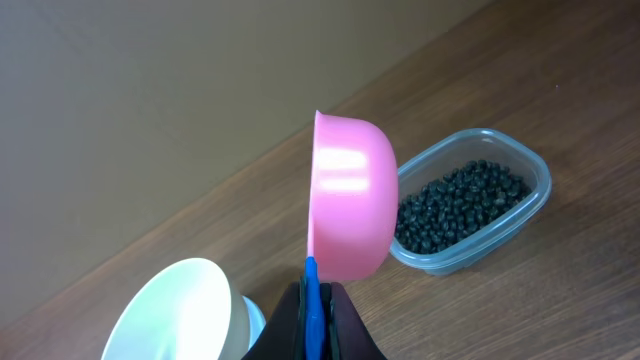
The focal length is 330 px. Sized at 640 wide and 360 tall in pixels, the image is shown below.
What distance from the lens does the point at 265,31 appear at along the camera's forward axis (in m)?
0.500

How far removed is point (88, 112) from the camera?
1.581 feet

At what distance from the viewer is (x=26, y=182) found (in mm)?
511

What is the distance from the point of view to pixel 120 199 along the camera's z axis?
1.917 ft

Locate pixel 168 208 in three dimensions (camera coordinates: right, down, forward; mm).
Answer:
(-289, 57, 630)

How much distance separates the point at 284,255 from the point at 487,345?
10.32 inches

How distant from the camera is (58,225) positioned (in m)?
0.573

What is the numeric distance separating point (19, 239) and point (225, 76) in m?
0.465

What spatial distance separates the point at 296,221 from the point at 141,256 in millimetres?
335

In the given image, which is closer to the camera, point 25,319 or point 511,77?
point 511,77

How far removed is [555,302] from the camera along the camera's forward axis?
28.2cm

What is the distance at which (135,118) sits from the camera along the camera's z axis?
51.1cm

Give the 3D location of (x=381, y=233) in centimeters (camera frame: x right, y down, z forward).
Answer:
(2.1, 1.7, 10.3)

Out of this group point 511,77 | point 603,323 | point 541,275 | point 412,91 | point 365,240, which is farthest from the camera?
point 412,91

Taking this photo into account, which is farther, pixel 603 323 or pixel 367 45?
pixel 367 45

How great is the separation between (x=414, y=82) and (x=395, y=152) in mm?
161

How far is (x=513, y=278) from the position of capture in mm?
308
